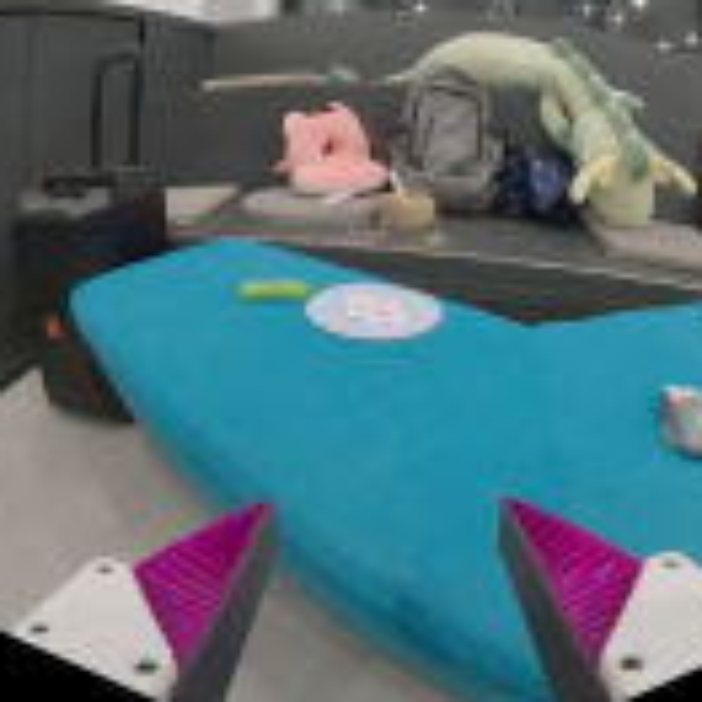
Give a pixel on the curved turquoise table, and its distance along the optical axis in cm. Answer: column 463, row 431, 44.6 cm
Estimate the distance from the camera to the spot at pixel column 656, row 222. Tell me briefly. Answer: It's roughly 128.7 cm from the lens.
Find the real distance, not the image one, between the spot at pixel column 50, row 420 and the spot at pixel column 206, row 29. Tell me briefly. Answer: roughly 183.1 cm
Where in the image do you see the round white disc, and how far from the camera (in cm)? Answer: column 377, row 308, 70.6 cm
